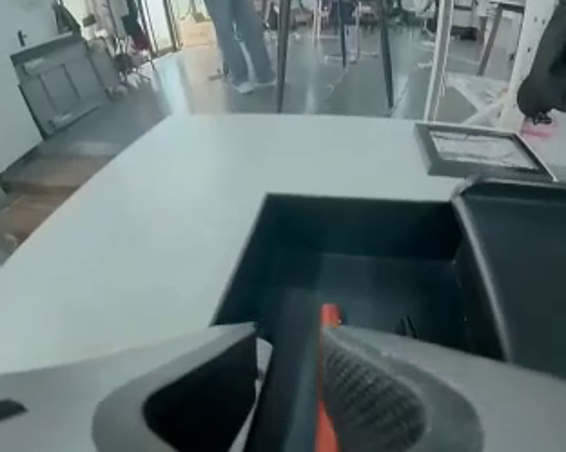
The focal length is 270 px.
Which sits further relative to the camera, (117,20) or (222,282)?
(117,20)

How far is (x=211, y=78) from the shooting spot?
249.0cm

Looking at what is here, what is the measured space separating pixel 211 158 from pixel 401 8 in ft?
17.24

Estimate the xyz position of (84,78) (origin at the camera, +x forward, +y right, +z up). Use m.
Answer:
(2.084, -1.958, 1.378)

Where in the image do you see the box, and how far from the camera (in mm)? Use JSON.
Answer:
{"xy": [345, 262], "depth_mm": 198}

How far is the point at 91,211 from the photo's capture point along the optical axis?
281 millimetres

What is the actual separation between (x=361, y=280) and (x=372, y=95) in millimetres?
1965

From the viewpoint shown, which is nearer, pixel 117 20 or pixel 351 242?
pixel 351 242

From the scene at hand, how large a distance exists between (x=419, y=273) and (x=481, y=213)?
68mm

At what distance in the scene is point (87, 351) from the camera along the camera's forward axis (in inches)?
6.59

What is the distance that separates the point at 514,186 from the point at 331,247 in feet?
0.42

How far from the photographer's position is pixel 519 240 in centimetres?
11.3

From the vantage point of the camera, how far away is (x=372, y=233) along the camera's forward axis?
7.13 inches

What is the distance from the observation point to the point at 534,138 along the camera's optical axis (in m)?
0.46

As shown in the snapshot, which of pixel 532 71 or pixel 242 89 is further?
pixel 242 89

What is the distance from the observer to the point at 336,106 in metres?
1.67

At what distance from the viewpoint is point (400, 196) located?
0.828 ft

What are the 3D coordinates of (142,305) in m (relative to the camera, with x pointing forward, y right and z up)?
(0.194, -0.106, -0.062)
